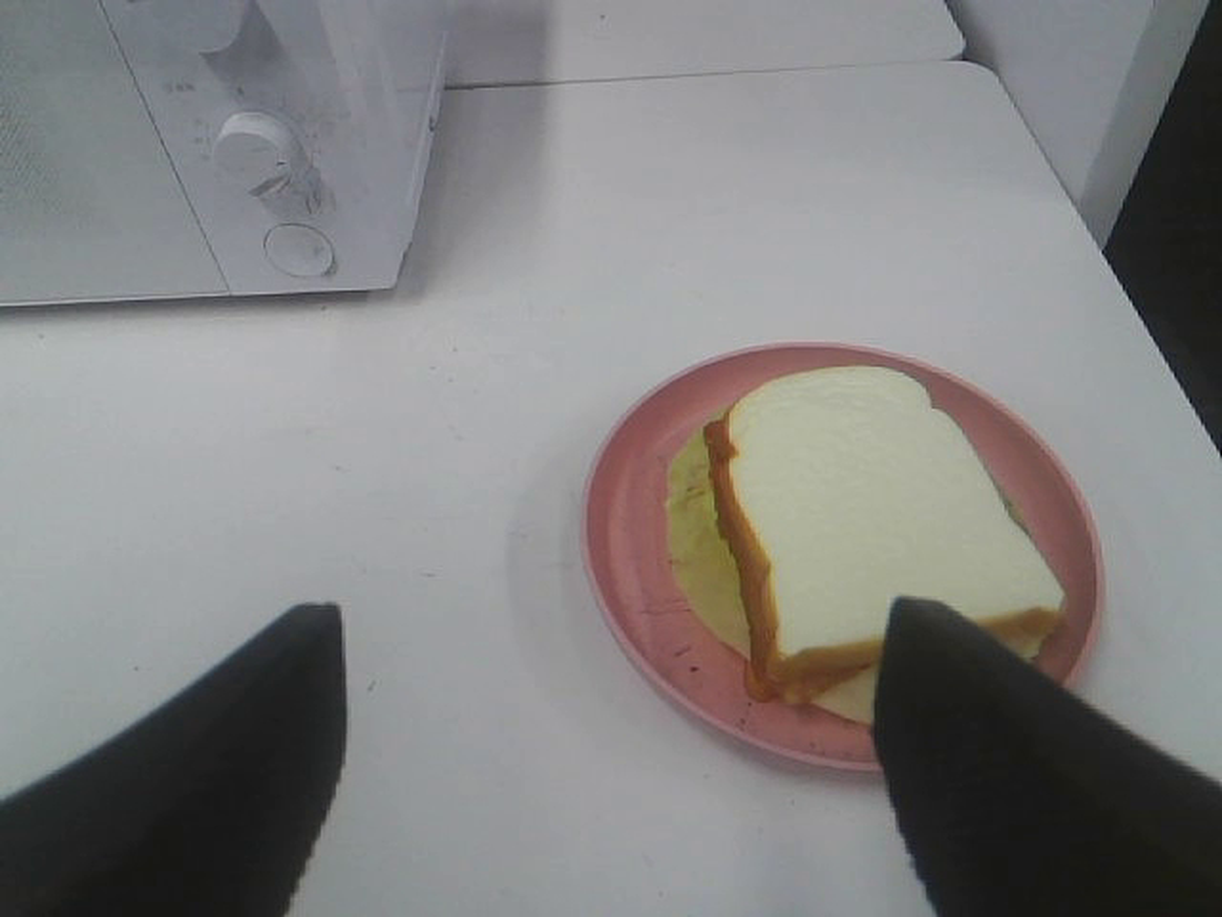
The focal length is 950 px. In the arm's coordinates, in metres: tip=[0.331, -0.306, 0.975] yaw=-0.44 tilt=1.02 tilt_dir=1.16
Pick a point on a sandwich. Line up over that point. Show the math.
Sandwich: at (869, 526)
Going straight down, the gripper lands: below the picture
Gap right in the picture: about 0.096 m
Gap up in the picture: about 0.141 m
Picture right, in the arm's axes = (cos(yaw), sin(yaw)) = (cos(-0.44), sin(-0.44)) = (0.905, -0.426)
Picture up, in the arm's axes = (-sin(yaw), cos(yaw)) = (0.426, 0.905)
Move = gap right * picture right + gap up * picture up = 0.096 * (0.905, -0.426) + 0.141 * (0.426, 0.905) = (0.147, 0.087) m
New position = tip + move = (0.331, -0.306) + (0.147, 0.087) = (0.478, -0.219) m
Distance to move = sqrt(0.147^2 + 0.087^2) = 0.171 m
Already lined up (within 0.02 m)? 0.171 >= 0.02, so no
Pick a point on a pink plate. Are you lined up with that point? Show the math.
Pink plate: at (631, 518)
Going straight down, the gripper lands: below the picture
Gap right in the picture: about 0.005 m
Gap up in the picture: about 0.176 m
Picture right, in the arm's axes = (cos(yaw), sin(yaw)) = (cos(-0.44), sin(-0.44)) = (0.905, -0.426)
Picture up, in the arm's axes = (-sin(yaw), cos(yaw)) = (0.426, 0.905)
Move = gap right * picture right + gap up * picture up = 0.005 * (0.905, -0.426) + 0.176 * (0.426, 0.905) = (0.080, 0.157) m
New position = tip + move = (0.331, -0.306) + (0.080, 0.157) = (0.411, -0.149) m
Distance to move = sqrt(0.080^2 + 0.157^2) = 0.176 m
Lined up (within 0.02 m)? 0.176 >= 0.02, so no
